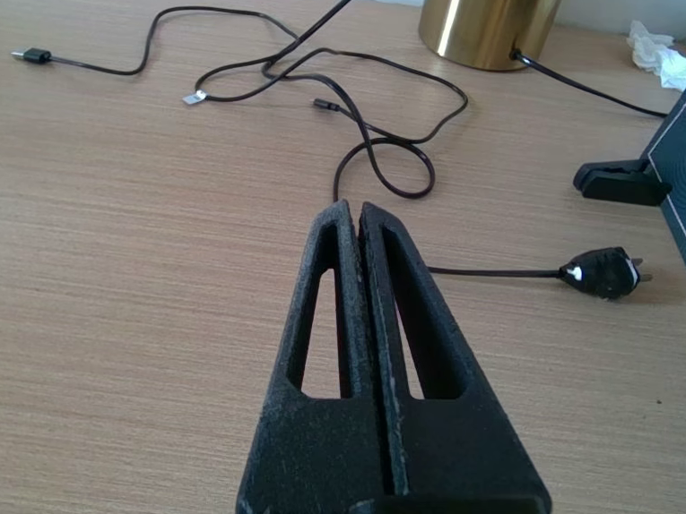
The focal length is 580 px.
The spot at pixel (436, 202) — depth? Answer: 40.7 cm.
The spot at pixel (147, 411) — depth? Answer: 28.0 cm.
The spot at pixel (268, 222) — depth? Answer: 37.2 cm.
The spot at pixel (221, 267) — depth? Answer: 34.3 cm.
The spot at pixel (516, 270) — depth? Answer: 37.8 cm.
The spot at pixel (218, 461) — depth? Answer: 26.9 cm.
